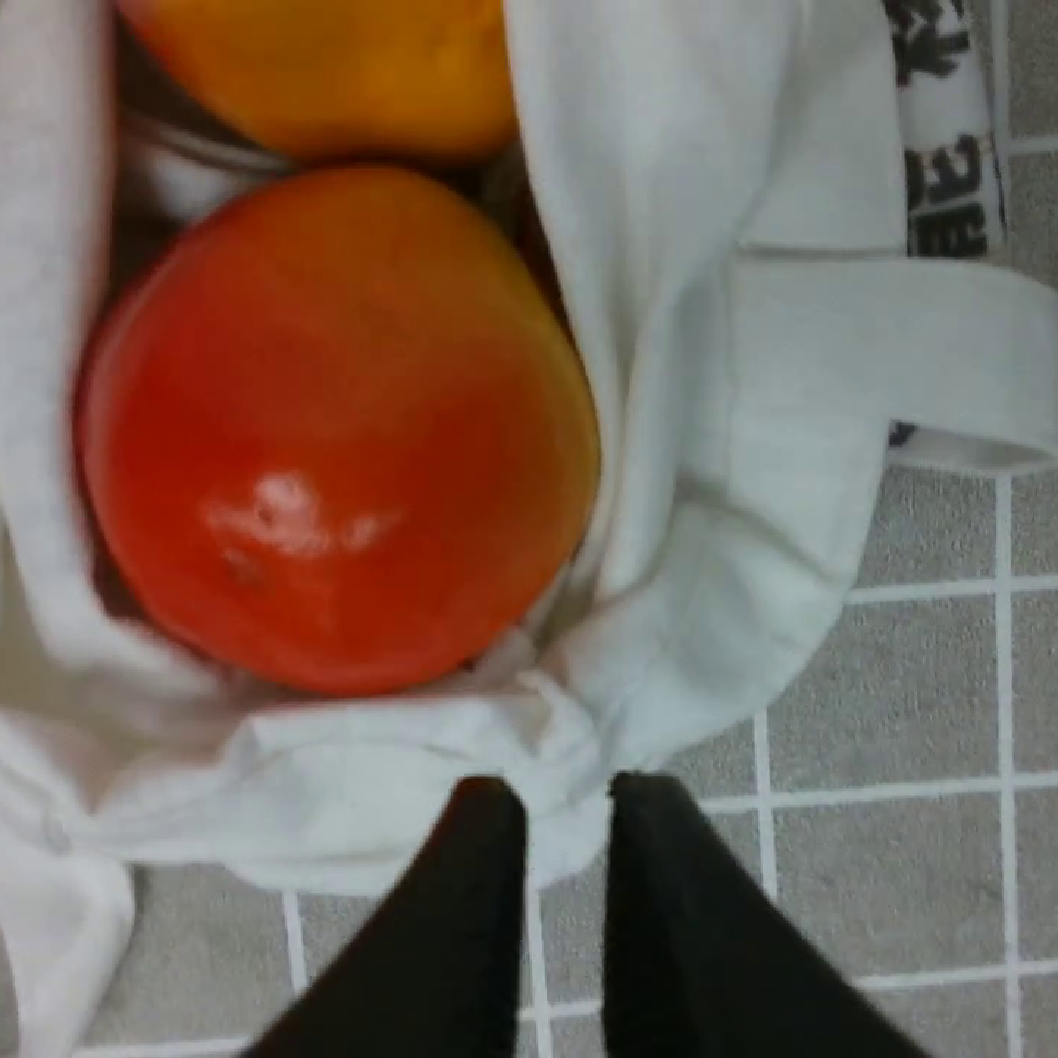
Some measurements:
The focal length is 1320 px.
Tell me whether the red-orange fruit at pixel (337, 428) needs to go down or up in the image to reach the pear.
Up
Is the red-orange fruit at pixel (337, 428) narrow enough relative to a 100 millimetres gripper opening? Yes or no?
Yes
